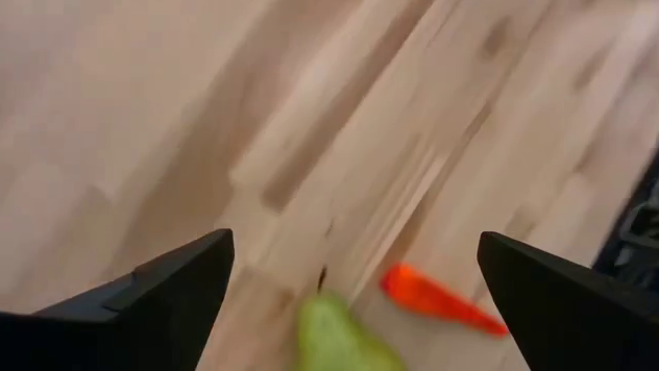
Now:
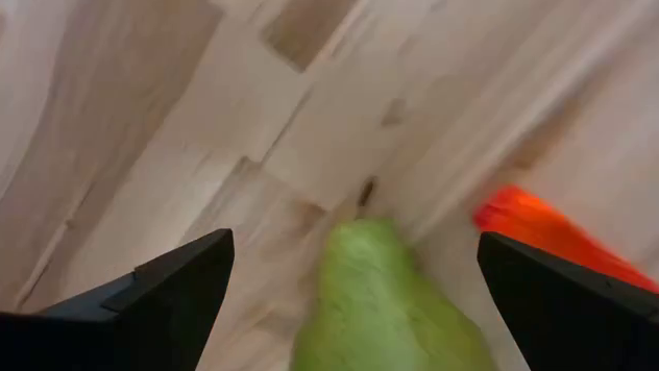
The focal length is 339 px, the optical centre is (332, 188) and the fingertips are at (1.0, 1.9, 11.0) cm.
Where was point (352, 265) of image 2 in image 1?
[320, 323]
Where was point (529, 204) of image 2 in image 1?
[410, 273]
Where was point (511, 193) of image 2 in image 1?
[399, 267]
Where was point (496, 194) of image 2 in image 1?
[391, 269]
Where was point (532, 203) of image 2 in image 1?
[411, 272]
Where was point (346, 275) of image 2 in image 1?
[318, 331]
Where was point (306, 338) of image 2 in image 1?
out of view
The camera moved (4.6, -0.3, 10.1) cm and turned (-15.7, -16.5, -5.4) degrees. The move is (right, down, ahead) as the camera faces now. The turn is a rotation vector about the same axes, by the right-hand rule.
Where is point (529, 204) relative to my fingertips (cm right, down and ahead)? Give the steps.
Same point in image 1: (410, 273)
Lens distortion: small, but the point shifts too little to triangulate reliably
Depth ≈ 15.4 cm
Right of the camera = (x − centre x) × depth ÷ focal length = (529 − 332) × 15.4 ÷ 339 = 8.9 cm
Down from the camera = (y − centre y) × depth ÷ focal length = (204 − 188) × 15.4 ÷ 339 = 0.7 cm
From the fingertips = (right, down, depth) − fingertips = (8.9, 0.7, 15.4) − (1.0, 1.9, 11.0) = (7.9, -1.2, 4.4) cm
If I closed now, would that point be between the fingertips? no
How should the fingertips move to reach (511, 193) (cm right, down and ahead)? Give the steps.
Same point in image 1: (399, 267)
Lens distortion: small
With the camera's turn undone = (399, 267) rotated by (15.7, 16.5, 5.4) degrees = (502, 187)
Parallax in x = 502 − 511 = -9 px, too small to triangulate
Depth ≈ 16.0 cm
Right of the camera = (x − centre x) × depth ÷ focal length = (511 − 332) × 16.0 ÷ 339 = 8.4 cm
Down from the camera = (y − centre y) × depth ÷ focal length = (193 − 188) × 16.0 ÷ 339 = 0.2 cm
From the fingertips = (right, down, depth) − fingertips = (8.4, 0.2, 16.0) − (1.0, 1.9, 11.0) = (7.4, -1.7, 5.0) cm
If I closed now, would that point be between the fingertips? no
